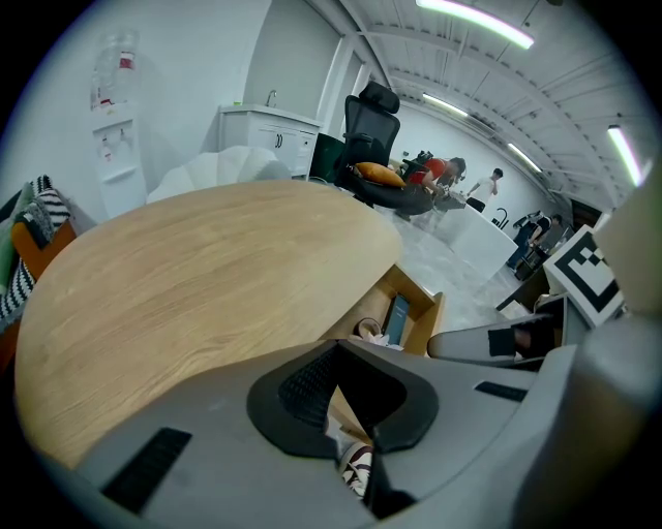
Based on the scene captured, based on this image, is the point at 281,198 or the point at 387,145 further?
the point at 387,145

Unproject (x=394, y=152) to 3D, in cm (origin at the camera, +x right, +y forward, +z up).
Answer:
(167.2, 368.7, 318.5)

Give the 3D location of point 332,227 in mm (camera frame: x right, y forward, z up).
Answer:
(-5, 351, 86)

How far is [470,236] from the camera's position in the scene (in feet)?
5.030

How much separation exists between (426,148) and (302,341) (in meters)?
5.166

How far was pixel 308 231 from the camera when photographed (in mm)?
313

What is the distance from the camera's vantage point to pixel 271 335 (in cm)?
15.4

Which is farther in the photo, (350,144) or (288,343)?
(350,144)

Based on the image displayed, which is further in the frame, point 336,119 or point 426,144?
point 426,144

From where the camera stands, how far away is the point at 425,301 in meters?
0.375

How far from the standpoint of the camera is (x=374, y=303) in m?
0.373

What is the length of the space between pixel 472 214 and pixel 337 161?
1750 mm

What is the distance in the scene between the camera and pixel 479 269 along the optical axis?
1628 mm

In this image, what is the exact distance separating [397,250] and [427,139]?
4.912 m

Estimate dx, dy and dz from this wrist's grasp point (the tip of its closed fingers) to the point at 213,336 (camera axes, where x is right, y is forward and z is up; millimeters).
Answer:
(-135, 22, -21)

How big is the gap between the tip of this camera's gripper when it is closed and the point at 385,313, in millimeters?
284

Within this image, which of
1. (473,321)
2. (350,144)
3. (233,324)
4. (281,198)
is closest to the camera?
(233,324)

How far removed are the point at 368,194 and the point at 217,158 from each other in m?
1.065

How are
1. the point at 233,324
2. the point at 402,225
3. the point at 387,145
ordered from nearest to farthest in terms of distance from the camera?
1. the point at 233,324
2. the point at 387,145
3. the point at 402,225

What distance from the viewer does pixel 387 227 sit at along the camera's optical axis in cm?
44.5

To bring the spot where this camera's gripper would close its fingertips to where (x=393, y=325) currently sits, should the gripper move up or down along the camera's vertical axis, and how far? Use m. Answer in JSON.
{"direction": "down", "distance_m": 0.081}

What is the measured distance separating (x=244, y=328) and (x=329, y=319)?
0.099 meters

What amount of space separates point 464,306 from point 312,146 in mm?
2229

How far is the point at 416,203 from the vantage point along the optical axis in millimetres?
1026

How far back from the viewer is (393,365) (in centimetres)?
6.9

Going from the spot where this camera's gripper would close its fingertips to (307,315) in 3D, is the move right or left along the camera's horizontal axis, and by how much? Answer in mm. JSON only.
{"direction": "left", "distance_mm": 41}

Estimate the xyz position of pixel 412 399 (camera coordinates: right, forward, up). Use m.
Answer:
(0.029, 0.045, -0.051)
